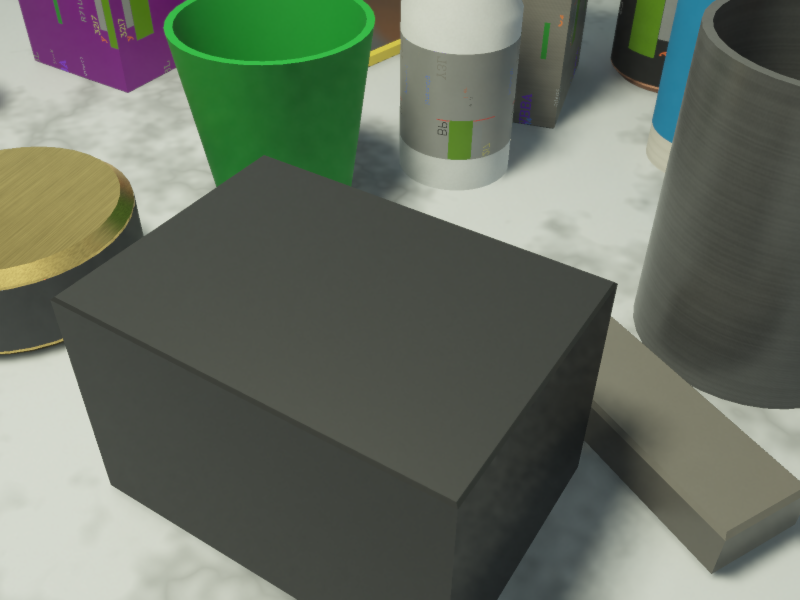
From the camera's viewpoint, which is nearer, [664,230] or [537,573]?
[537,573]

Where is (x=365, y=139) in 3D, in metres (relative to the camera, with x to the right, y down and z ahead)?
(-0.016, -0.074, 0.404)

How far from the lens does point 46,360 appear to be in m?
0.290

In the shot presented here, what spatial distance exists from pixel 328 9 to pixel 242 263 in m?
0.166

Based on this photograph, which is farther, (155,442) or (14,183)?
(14,183)

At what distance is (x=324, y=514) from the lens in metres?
0.190

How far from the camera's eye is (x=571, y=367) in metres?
0.200

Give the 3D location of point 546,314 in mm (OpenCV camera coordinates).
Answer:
(34, 3, 202)

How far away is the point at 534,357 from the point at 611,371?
0.081 metres

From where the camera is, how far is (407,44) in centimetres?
34.3

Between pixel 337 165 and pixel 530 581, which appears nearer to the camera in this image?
pixel 530 581

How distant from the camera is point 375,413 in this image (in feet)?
0.582

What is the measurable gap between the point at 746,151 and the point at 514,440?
0.362ft

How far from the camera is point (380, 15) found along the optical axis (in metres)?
0.495

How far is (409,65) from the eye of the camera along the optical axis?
0.347 meters

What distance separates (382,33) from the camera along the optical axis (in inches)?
18.73

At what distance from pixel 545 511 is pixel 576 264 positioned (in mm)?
122

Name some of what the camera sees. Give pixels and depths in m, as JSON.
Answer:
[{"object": "block", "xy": [686, 456], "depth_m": 0.238}]
